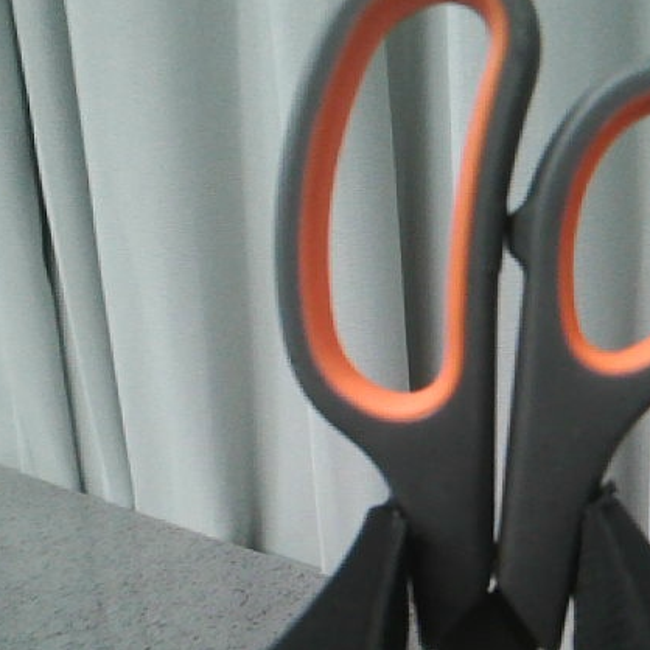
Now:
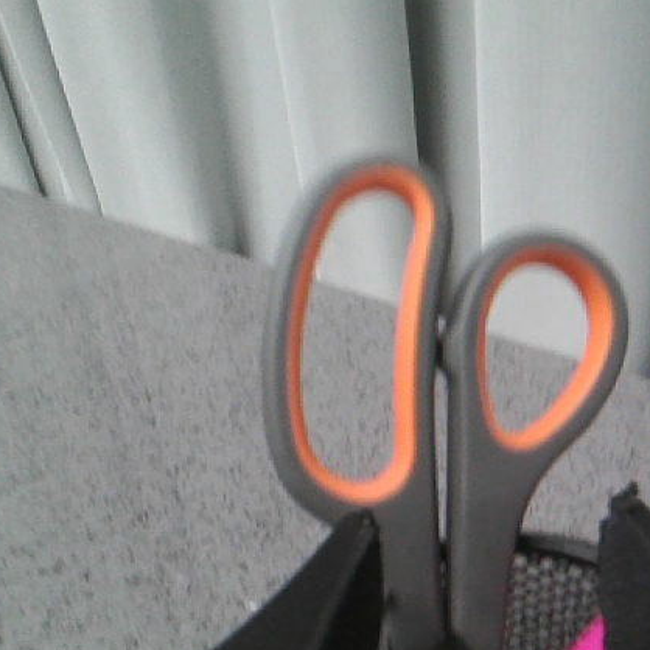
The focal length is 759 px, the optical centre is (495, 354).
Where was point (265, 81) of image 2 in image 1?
[291, 407]
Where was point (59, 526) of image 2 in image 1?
out of view
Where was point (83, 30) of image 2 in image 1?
[147, 368]
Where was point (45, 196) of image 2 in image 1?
[85, 491]
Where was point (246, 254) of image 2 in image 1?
[259, 543]
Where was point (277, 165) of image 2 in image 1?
[295, 471]
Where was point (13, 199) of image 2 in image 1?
[57, 495]
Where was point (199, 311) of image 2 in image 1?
[219, 605]
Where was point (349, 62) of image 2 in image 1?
hidden
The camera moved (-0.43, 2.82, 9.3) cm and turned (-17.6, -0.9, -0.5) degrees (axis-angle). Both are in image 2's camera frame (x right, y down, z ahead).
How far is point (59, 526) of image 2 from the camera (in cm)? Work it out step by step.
Match in image 1: out of view, so can't triangulate
Estimated depth ≈ 29.8 cm
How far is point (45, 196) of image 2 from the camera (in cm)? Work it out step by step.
Match in image 1: (85, 491)
Lens distortion: small
Without the rotation = (85, 491) rotated by (17.6, 0.9, 0.5) degrees = (103, 252)
Parallax in x = 103 - 45 = 58 px
Pixels from centre = 103 - 495 = -392 px
Depth = (focal length · move right - pixels from centre · move ahead) / parallax = (759 · (-0.43) - (-392) · 9.3) / 58 = (-326.37 - (-3645.6)) / 58 = 3319.23 / 58 = 57.2 cm
